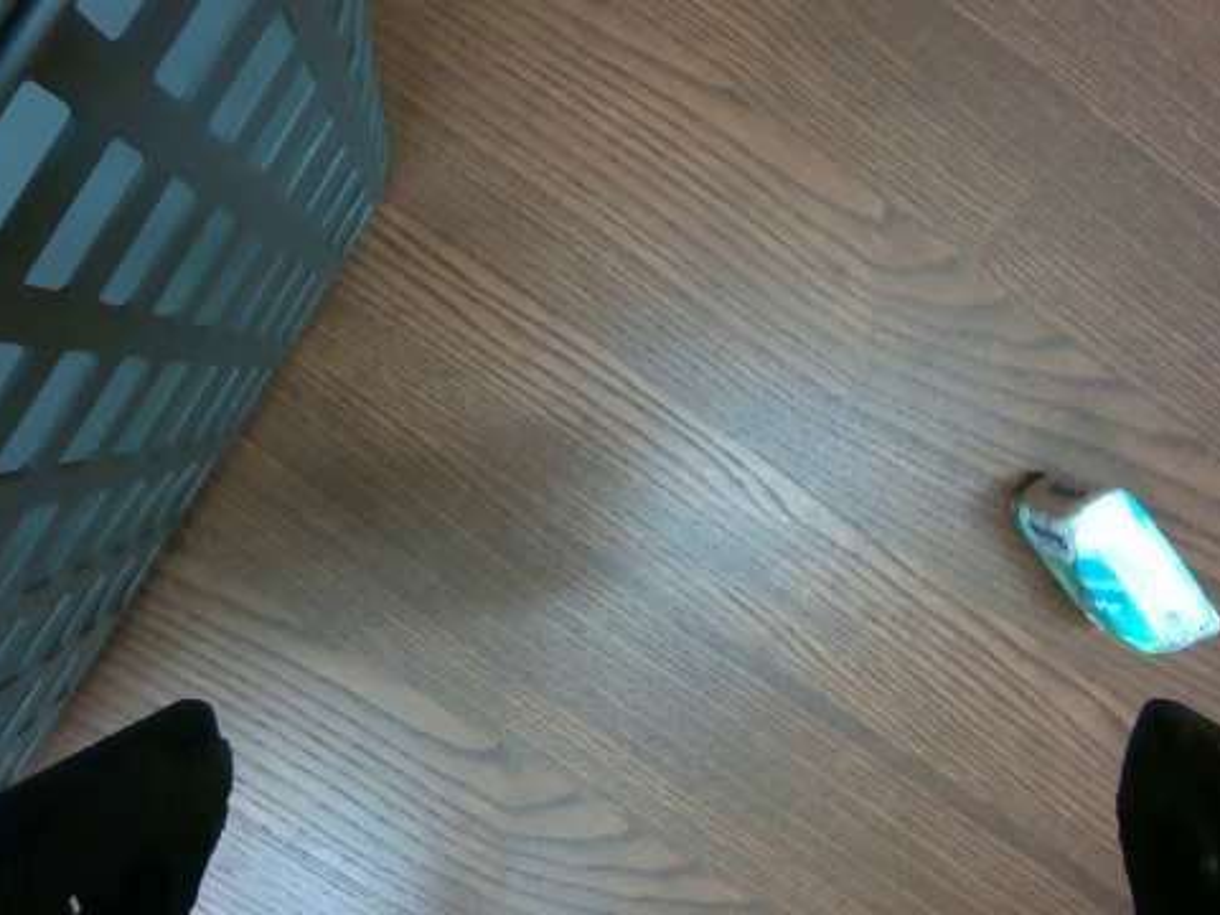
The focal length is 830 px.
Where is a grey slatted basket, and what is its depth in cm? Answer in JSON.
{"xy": [72, 334], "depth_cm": 14.2}
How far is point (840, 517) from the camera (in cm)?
35.7
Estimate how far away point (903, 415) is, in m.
0.358
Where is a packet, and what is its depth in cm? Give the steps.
Pixel: (1117, 565)
Edge pixels: (1043, 470), (1182, 649)
Span in pixels = sqrt((1182 - 1043)^2 + (649 - 470)^2) = 227 px
True span ≈ 8.8 cm
Depth = focal length * true span / span in pixels = 830 * 8.8 / 227 = 32.2 cm
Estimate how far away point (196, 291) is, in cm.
18.6
